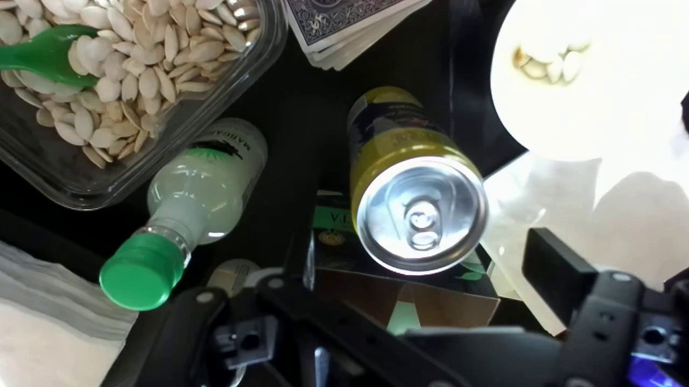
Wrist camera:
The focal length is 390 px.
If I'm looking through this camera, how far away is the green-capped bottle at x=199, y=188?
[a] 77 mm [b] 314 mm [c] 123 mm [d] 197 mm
d
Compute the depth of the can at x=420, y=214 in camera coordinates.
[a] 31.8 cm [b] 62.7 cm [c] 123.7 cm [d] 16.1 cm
d
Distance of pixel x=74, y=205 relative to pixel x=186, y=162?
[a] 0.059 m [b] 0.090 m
b
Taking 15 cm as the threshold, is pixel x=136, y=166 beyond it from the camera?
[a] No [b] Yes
b
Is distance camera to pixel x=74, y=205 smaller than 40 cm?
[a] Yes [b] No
a
